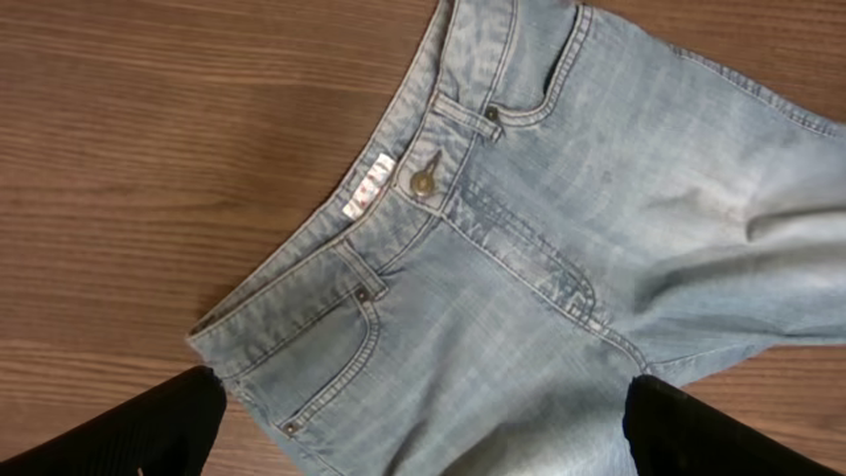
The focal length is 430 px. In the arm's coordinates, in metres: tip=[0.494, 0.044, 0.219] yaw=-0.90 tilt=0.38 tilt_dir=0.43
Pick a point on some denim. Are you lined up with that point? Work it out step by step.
Denim: pixel (617, 250)
Going straight down, the gripper lands at: (393, 259)
Error right in the image ≈ 0.174 m
Error up in the image ≈ 0.007 m
Image right, in the arm's axes = (cos(yaw), sin(yaw)) = (cos(-0.90), sin(-0.90)) = (0.622, -0.783)
Image up, in the arm's axes = (-sin(yaw), cos(yaw)) = (0.783, 0.622)
Move = error right · image right + error up · image up = 0.174 · (0.622, -0.783) + 0.007 · (0.783, 0.622) = (0.114, -0.132) m
New position = tip + move = (0.494, 0.044) + (0.114, -0.132) = (0.608, -0.088) m
Length of the move = √(0.114² + (-0.132)²) = 0.174 m
Lined up (within 0.02 m)? 0.174 ≥ 0.02, so no
